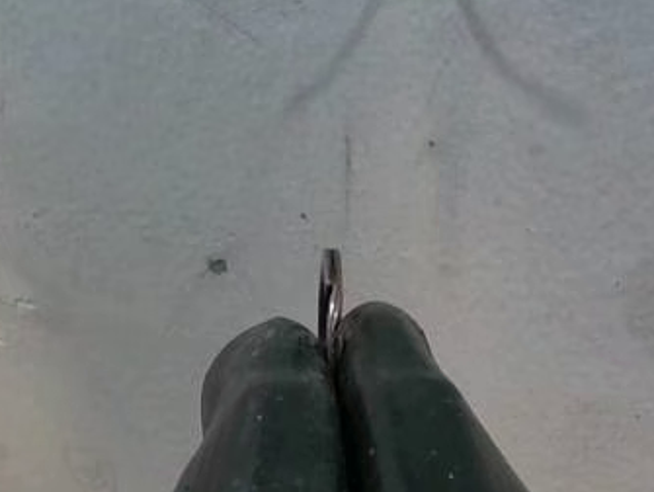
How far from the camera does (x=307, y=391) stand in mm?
74

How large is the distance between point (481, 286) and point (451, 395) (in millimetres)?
172

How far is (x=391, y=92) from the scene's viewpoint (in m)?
0.23

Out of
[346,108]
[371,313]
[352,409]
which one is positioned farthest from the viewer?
[346,108]

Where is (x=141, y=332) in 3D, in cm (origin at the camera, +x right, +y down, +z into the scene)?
(-7.5, 3.5, 31.1)

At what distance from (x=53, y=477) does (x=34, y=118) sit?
184 mm

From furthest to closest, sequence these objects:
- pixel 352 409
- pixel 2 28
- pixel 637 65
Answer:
pixel 2 28, pixel 637 65, pixel 352 409

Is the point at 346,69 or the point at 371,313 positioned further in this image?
the point at 346,69

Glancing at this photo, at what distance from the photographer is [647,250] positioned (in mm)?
221

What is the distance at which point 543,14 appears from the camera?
0.684ft

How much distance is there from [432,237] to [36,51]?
0.15 metres

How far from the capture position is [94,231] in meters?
0.30

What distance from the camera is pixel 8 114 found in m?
0.30

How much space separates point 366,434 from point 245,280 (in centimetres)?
21.2

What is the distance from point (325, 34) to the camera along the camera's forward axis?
0.767 ft

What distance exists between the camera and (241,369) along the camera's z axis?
80 mm

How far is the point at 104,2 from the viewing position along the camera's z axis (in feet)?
0.85

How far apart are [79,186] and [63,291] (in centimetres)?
5.2

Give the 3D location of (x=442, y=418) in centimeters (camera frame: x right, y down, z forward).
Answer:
(1.0, 1.5, 7.0)

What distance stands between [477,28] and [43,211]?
0.599 ft

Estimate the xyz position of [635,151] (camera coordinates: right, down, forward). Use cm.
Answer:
(7.9, -2.4, 21.2)

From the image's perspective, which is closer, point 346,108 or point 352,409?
point 352,409
